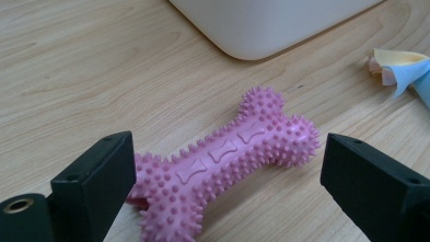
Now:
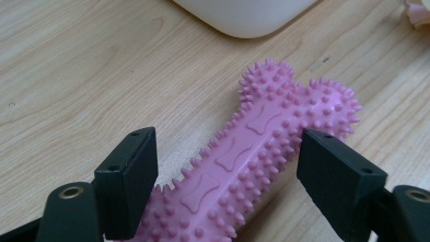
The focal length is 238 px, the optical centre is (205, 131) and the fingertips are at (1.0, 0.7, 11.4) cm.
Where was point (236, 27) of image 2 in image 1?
[236, 50]
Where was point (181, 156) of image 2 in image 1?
[178, 139]
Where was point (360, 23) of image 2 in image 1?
[332, 64]
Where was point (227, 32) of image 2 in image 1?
[228, 52]
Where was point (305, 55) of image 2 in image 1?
[285, 80]
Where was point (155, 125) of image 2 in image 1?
[159, 112]
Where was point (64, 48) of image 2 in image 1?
[95, 42]
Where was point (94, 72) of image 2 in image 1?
[117, 65]
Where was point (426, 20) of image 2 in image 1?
[378, 70]
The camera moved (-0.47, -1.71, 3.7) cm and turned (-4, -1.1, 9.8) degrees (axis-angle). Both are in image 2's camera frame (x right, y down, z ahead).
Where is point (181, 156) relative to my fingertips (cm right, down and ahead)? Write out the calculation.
In image 1: (178, 139)
Lens distortion: small
With the camera's turn undone = (178, 139) rotated by (4, 1.1, -9.8) degrees = (183, 127)
Disparity in y = 127 - 156 = -29 px
Pixels from centre = 127 - 131 = -4 px
Depth = (focal length · move down - pixels from centre · move ahead) / disparity = (238 · (-1.71) - (-4) · 3.7) / (-29) = (-406.98 - (-14.8)) / (-29) = -392.18 / (-29) = 13.5 cm
Right of the camera = (x - centre x) · depth / focal length = (181 - 205) · 13.5 / 238 = -1.4 cm
Down from the camera = (y - centre y) · depth / focal length = (156 - 131) · 13.5 / 238 = 1.4 cm
Offset = (right, down, depth) - fingertips = (-1.4, 1.4, 13.5) - (1.0, 0.7, 11.4) = (-2.4, 0.7, 2.1) cm
Is that point where the fingertips would close? no
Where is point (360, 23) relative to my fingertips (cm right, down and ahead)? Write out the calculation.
In image 1: (332, 64)
Lens distortion: small
With the camera's turn undone = (332, 64) rotated by (4, 1.1, -9.8) degrees = (326, 23)
Disparity in x = 326 - 360 = -34 px
Pixels from centre = 326 - 205 = 121 px
Depth = (focal length · move right - pixels from centre · move ahead) / disparity = (238 · (-0.47) - 121 · 3.7) / (-34) = (-111.86 - 447.7) / (-34) = -559.56 / (-34) = 16.5 cm
Right of the camera = (x - centre x) · depth / focal length = (360 - 205) · 16.5 / 238 = 10.7 cm
Down from the camera = (y - centre y) · depth / focal length = (23 - 131) · 16.5 / 238 = -7.5 cm
Offset = (right, down, depth) - fingertips = (10.7, -7.5, 16.5) - (1.0, 0.7, 11.4) = (9.7, -8.2, 5.1) cm
Is that point where the fingertips would close? no
